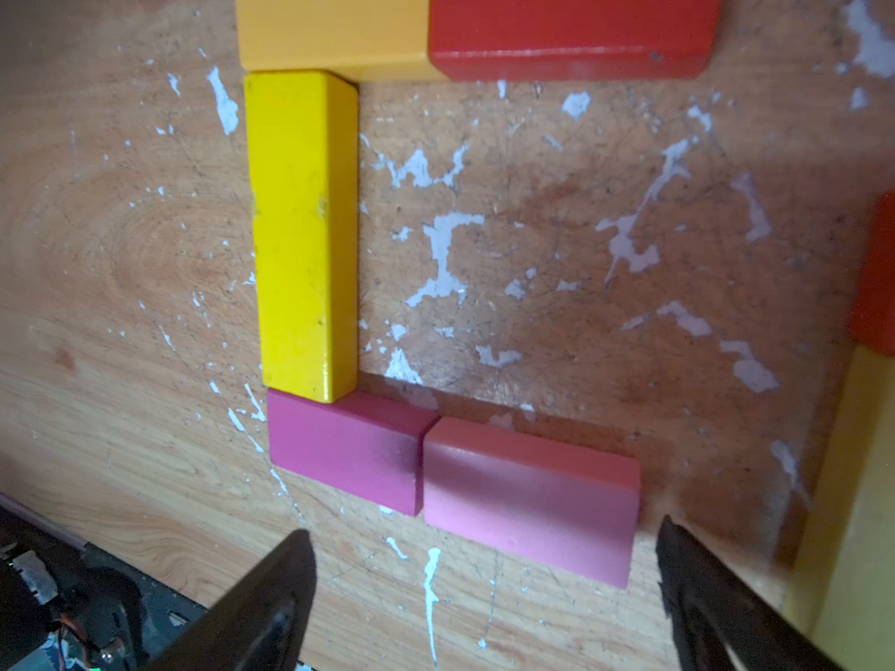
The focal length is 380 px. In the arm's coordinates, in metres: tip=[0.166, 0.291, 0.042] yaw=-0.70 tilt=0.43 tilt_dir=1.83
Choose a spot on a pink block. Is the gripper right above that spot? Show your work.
Pink block: at (541, 499)
Going straight down, the gripper lands at: (508, 511)
Gap right in the picture ≈ 0.009 m
Gap up in the picture ≈ 0.006 m
Picture right, in the arm's axes = (cos(yaw), sin(yaw)) = (cos(-0.70), sin(-0.70)) = (0.765, -0.644)
Picture up, in the arm's axes = (-sin(yaw), cos(yaw)) = (0.644, 0.765)
Move = gap right · picture right + gap up · picture up = 0.009 · (0.765, -0.644) + 0.006 · (0.644, 0.765) = (0.011, -0.001) m
New position = tip + move = (0.166, 0.291) + (0.011, -0.001) = (0.177, 0.290) m
Distance to move = √(0.011² + (-0.001)²) = 0.011 m
Lined up (within 0.02 m)? 0.011 < 0.02, so yes
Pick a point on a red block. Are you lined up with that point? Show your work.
Red block: at (493, 38)
Going straight down, the gripper lands at: (508, 511)
Gap right in the picture ≈ -0.005 m
Gap up in the picture ≈ 0.111 m
Picture right, in the arm's axes = (cos(yaw), sin(yaw)) = (cos(-0.70), sin(-0.70)) = (0.765, -0.644)
Picture up, in the arm's axes = (-sin(yaw), cos(yaw)) = (0.644, 0.765)
Move = gap right · picture right + gap up · picture up = -0.005 · (0.765, -0.644) + 0.111 · (0.644, 0.765) = (0.068, 0.088) m
New position = tip + move = (0.166, 0.291) + (0.068, 0.088) = (0.234, 0.379) m
Distance to move = √(0.068² + 0.088²) = 0.111 m
Lined up (within 0.02 m)? 0.111 ≥ 0.02, so no
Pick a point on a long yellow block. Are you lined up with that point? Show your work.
Long yellow block: at (300, 107)
Going straight down, the gripper lands at: (508, 511)
Gap right in the picture ≈ -0.062 m
Gap up in the picture ≈ 0.105 m
Picture right, in the arm's axes = (cos(yaw), sin(yaw)) = (cos(-0.70), sin(-0.70)) = (0.765, -0.644)
Picture up, in the arm's axes = (-sin(yaw), cos(yaw)) = (0.644, 0.765)
Move = gap right · picture right + gap up · picture up = -0.062 · (0.765, -0.644) + 0.105 · (0.644, 0.765) = (0.020, 0.120) m
New position = tip + move = (0.166, 0.291) + (0.020, 0.120) = (0.186, 0.411) m
Distance to move = √(0.020² + 0.120²) = 0.122 m
Lined up (within 0.02 m)? 0.122 ≥ 0.02, so no
